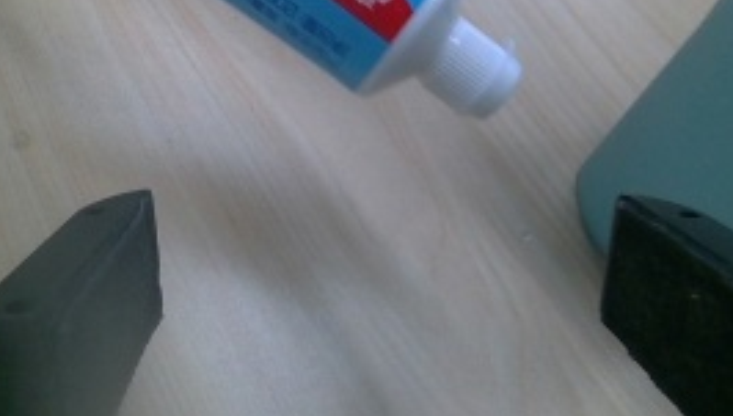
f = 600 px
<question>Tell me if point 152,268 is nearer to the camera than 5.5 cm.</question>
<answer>no</answer>
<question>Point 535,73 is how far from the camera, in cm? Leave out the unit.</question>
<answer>23.8</answer>
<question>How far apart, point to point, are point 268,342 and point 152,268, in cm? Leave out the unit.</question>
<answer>7.9</answer>
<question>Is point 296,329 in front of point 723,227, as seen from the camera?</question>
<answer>no</answer>
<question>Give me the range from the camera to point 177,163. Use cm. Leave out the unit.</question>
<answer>18.3</answer>
